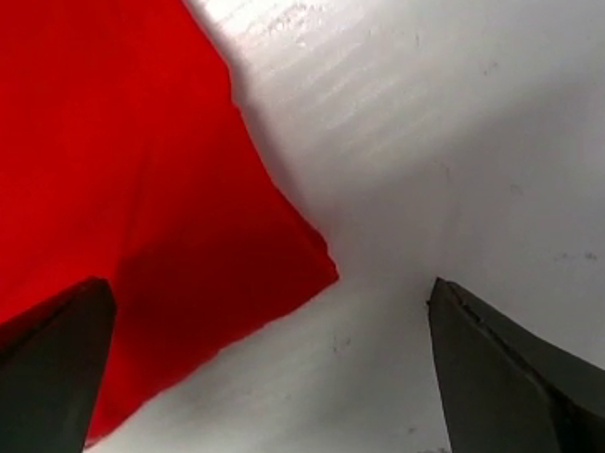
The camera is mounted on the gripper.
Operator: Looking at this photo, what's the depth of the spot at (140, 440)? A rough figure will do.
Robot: roughly 7 in
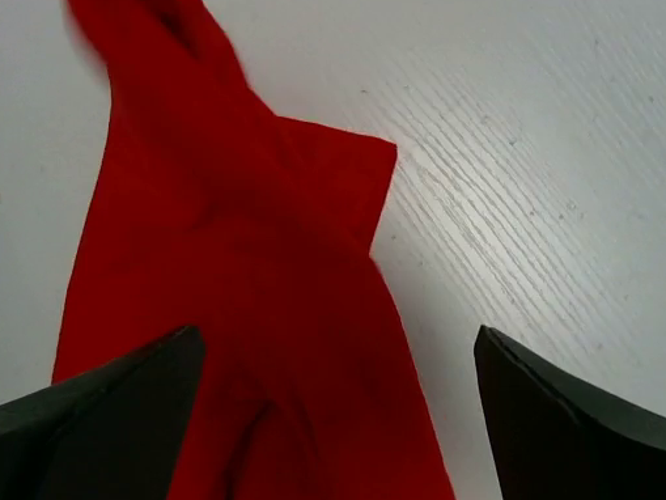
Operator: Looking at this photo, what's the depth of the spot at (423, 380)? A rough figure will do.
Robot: roughly 10 in
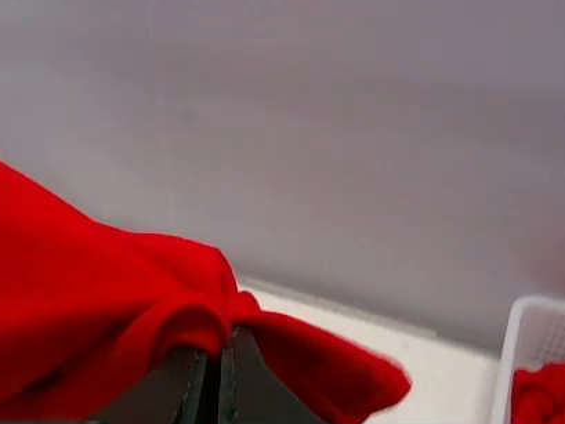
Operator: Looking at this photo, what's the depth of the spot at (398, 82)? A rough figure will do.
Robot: roughly 27 in
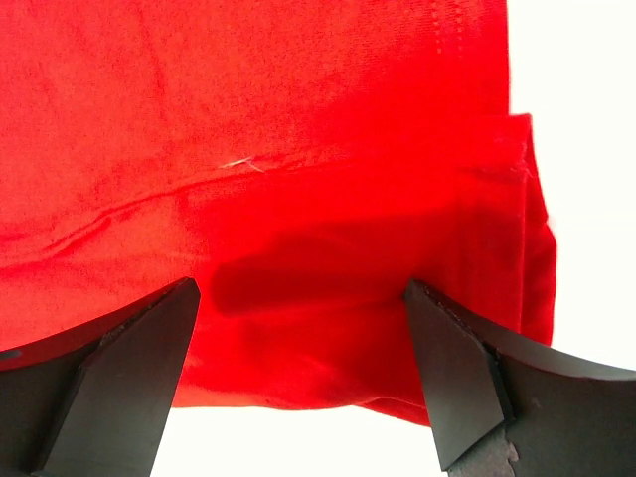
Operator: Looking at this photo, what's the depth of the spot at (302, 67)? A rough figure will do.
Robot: roughly 5 in
